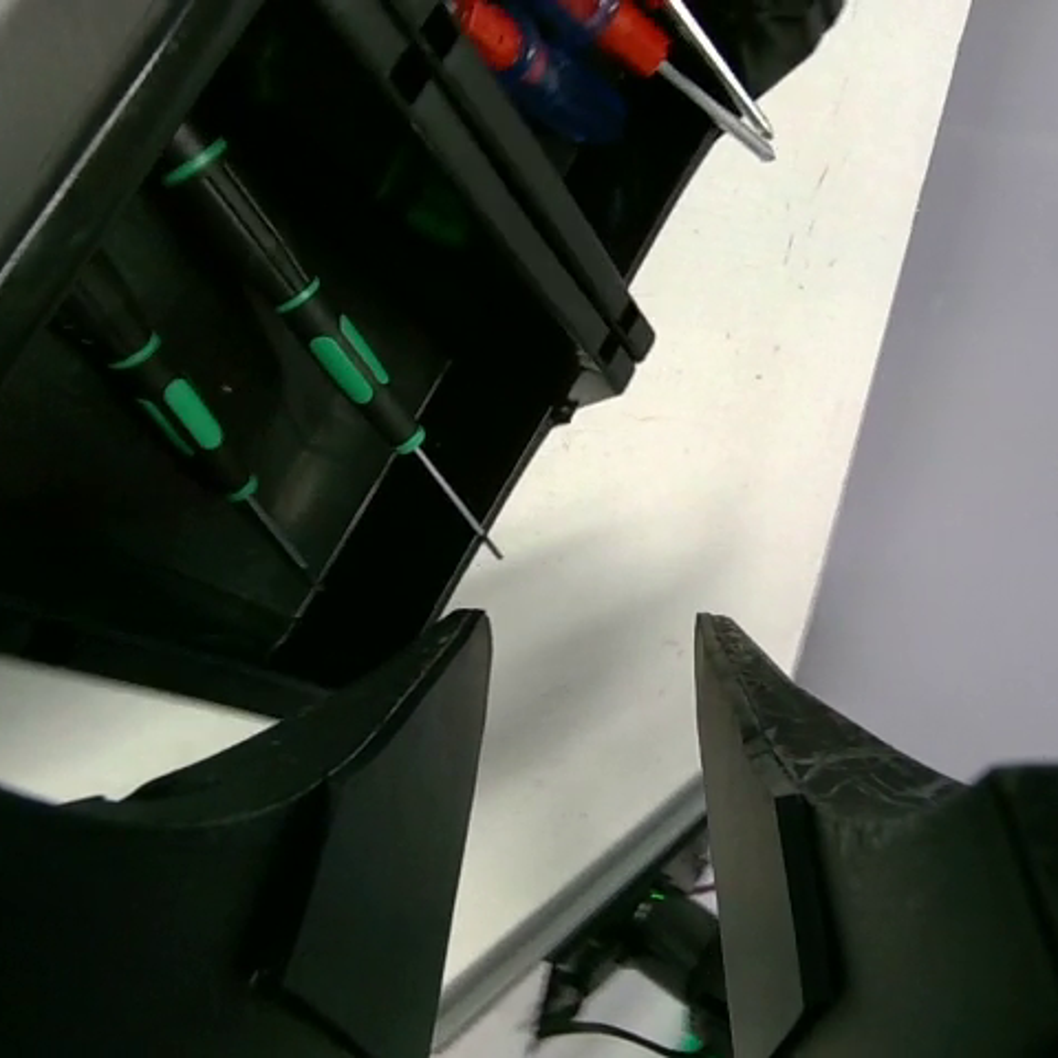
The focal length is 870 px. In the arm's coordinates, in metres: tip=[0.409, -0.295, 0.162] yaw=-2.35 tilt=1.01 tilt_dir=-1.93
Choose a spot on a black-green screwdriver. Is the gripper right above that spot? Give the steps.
Black-green screwdriver: at (199, 175)
Where the gripper would land: (164, 452)
Error right in the picture: about 0.015 m
Error up in the picture: about 0.065 m
Picture right, in the arm's axes = (cos(yaw), sin(yaw)) = (cos(-2.35), sin(-2.35)) = (-0.703, -0.711)
Picture up, in the arm's axes = (-sin(yaw), cos(yaw)) = (0.711, -0.703)
Move = error right * picture right + error up * picture up = 0.015 * (-0.703, -0.711) + 0.065 * (0.711, -0.703) = (0.036, -0.056) m
Goal = tip + move = (0.409, -0.295) + (0.036, -0.056) = (0.445, -0.351) m
Distance to move = sqrt(0.036^2 + (-0.056)^2) = 0.067 m
Lined up (within 0.02 m)? 0.067 >= 0.02, so no
